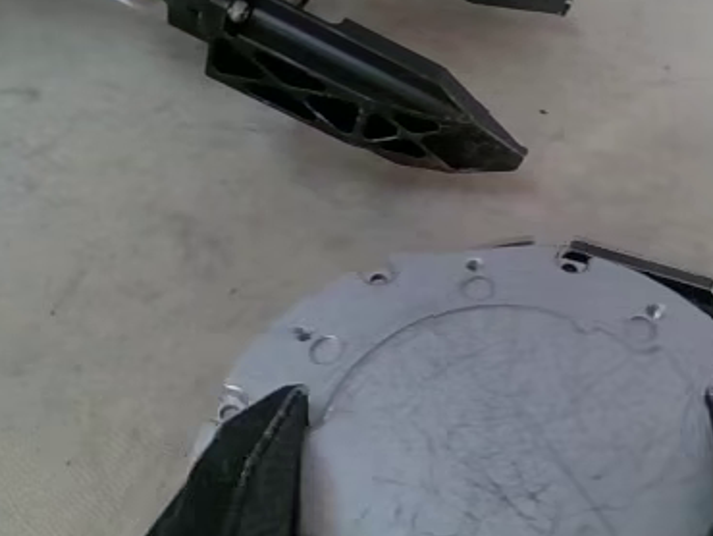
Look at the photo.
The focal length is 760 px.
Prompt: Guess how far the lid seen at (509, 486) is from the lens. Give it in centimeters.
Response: 9.6

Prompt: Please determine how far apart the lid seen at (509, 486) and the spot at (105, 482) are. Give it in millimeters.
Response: 76

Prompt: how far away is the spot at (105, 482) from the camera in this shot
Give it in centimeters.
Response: 13.6

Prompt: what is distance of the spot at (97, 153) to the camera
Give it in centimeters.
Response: 19.7

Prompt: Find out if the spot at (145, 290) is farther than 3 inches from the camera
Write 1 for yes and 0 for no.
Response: 1

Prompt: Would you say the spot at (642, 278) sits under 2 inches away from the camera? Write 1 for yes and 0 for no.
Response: 0

